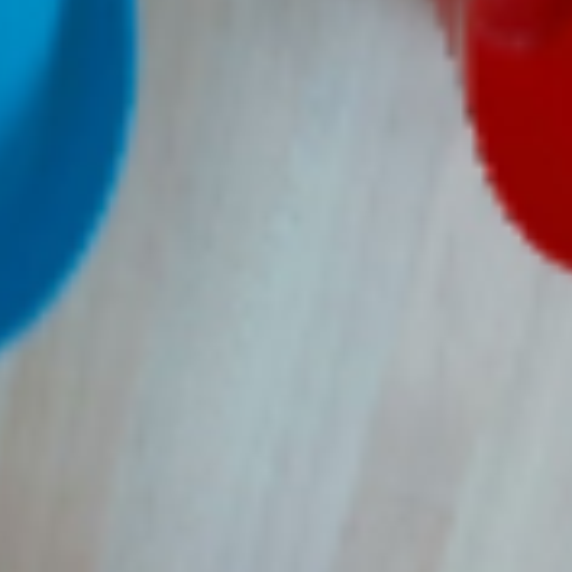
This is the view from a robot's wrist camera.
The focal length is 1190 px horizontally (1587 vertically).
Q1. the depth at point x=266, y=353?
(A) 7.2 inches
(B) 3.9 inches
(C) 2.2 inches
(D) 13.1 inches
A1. (D)

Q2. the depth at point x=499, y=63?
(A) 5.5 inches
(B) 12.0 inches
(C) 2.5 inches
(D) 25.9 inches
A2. (B)

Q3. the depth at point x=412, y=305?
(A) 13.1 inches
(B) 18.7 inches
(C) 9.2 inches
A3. (A)

